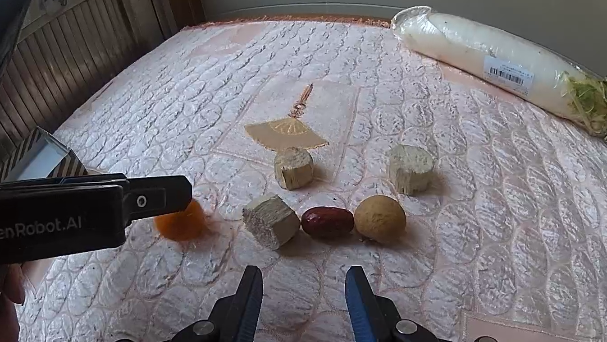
Operator: Measuring each object's horizontal distance from the right edge of the image, which is farther, the wrapped white radish or the date?
Robot: the date
Operator: From the camera's view, which side of the date should you push, right or left, to slide it away from the wrapped white radish?
Robot: right
Operator: Suppose the wrist-camera picture is spun 180 degrees. Of the wrapped white radish or the date, which ends up closer to the image's top?
Robot: the date
Operator: Starting a slow downward pan at the top of the picture, which would a viewer see before the other: the date or the wrapped white radish?
Robot: the wrapped white radish
